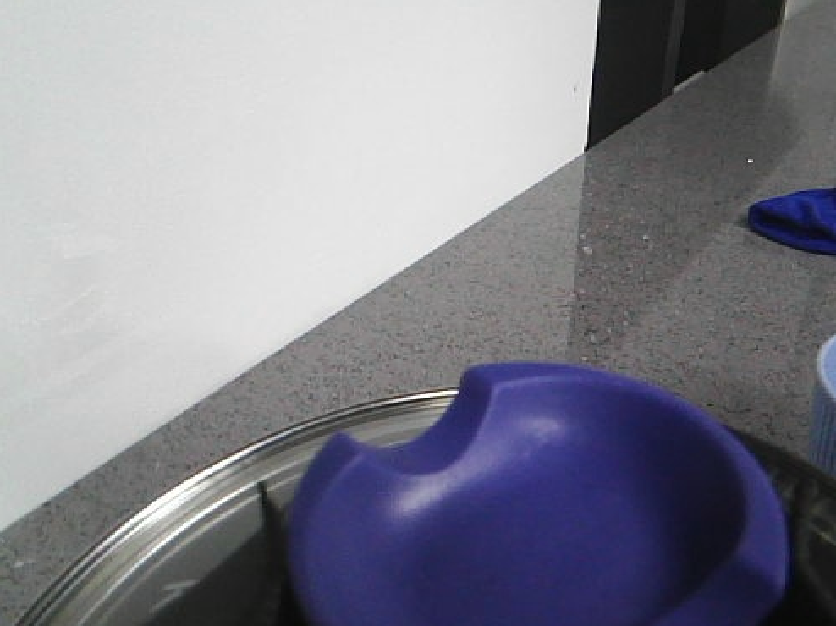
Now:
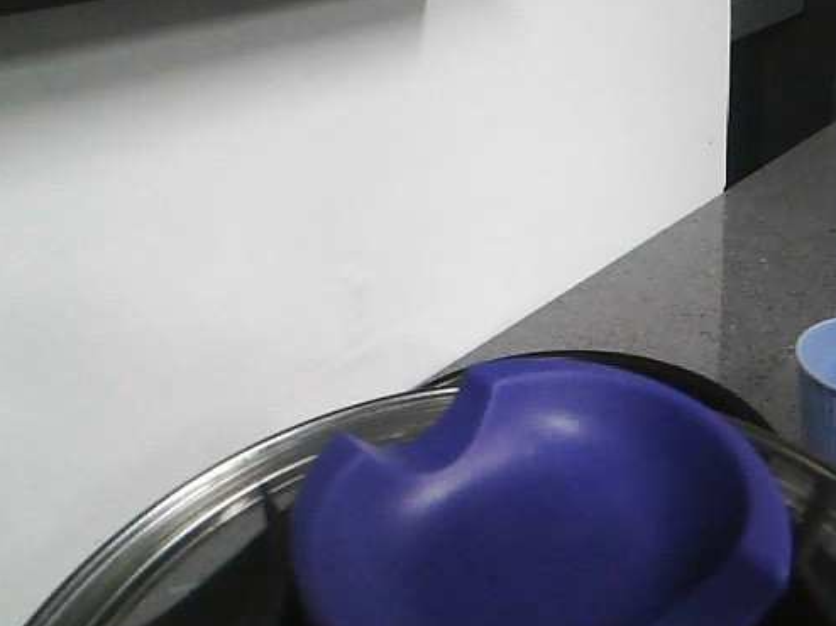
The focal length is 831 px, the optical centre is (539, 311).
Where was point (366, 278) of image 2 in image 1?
[88, 250]
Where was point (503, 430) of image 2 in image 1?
moved
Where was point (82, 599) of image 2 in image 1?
moved
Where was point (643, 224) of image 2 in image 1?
[498, 186]
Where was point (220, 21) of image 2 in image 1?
out of view
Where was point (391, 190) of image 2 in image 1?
[133, 106]
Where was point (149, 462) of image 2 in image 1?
out of view
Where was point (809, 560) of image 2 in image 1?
on the gripper
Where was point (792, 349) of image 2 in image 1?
[702, 353]
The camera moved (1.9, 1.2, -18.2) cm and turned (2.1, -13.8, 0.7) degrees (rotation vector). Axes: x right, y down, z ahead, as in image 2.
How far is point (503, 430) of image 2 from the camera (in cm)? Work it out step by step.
Match in image 1: it moved, so can't triangulate
Depth by eye ≈ 10.7 cm
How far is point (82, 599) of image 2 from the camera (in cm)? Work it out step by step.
Match in image 1: it moved, so can't triangulate
Depth by eye ≈ 15.5 cm
